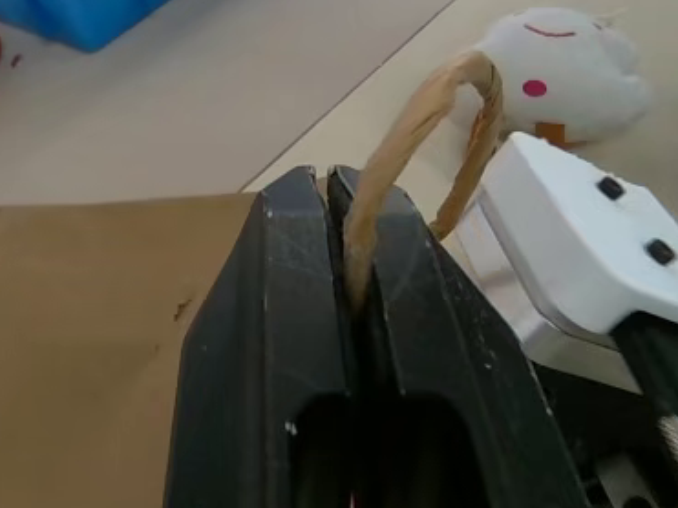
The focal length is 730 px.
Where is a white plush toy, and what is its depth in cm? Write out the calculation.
Pixel: (576, 90)
Endpoints: (539, 7), (592, 140)
Apparent span = sqrt((592 - 539)^2 + (140 - 7)^2) = 143 px
Physical span ≈ 6.3 cm
Depth = focal length * physical span / apparent span = 730 * 6.3 / 143 = 32.2 cm
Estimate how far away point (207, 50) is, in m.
0.440
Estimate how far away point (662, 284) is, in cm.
11.6
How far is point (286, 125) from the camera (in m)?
0.369
